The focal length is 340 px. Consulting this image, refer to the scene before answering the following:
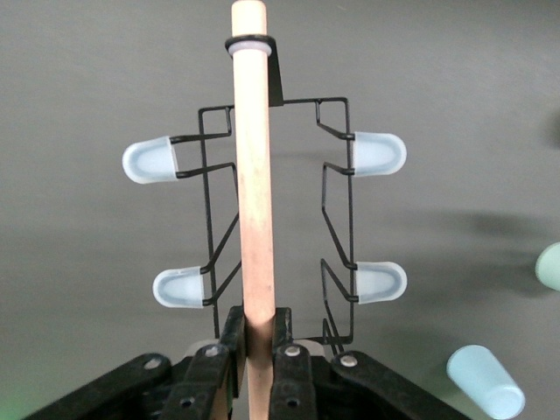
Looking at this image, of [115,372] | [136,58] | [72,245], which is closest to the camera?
[115,372]

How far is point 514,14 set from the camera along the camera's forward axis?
1.475 feet

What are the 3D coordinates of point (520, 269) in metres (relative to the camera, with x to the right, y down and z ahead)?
(0.366, 0.085, 0.518)

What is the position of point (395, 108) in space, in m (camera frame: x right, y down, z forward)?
(0.156, -0.145, 0.466)

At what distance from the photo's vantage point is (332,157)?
475mm

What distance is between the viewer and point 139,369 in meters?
0.107

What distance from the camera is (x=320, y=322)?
520 millimetres

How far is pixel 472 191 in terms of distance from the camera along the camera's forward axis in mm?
493

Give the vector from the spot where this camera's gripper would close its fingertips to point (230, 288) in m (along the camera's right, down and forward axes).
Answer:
(-0.067, 0.049, 0.340)

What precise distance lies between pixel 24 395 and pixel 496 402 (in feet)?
2.228

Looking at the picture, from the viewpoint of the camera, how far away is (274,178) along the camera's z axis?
1.565 feet

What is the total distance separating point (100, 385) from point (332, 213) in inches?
16.25

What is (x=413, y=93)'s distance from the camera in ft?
1.520

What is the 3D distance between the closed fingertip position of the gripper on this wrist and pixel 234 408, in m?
0.457

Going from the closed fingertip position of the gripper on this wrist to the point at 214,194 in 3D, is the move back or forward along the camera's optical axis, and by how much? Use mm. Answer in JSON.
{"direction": "forward", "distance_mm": 315}

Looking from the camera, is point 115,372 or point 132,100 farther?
point 132,100

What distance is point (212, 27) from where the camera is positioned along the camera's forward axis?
438 mm

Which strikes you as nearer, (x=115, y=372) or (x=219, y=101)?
(x=115, y=372)

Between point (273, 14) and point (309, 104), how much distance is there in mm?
123

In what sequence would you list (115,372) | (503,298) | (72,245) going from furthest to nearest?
(503,298)
(72,245)
(115,372)

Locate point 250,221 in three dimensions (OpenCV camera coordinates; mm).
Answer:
(-13, 3, 141)

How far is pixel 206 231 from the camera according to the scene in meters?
0.488

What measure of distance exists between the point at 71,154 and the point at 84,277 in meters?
0.178

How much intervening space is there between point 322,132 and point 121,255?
33.8 centimetres

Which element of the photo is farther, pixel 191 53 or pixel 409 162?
pixel 409 162

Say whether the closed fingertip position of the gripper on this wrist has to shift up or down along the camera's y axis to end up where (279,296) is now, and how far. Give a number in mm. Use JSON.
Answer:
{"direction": "down", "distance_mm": 62}

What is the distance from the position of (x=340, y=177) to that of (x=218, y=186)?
17.3 cm
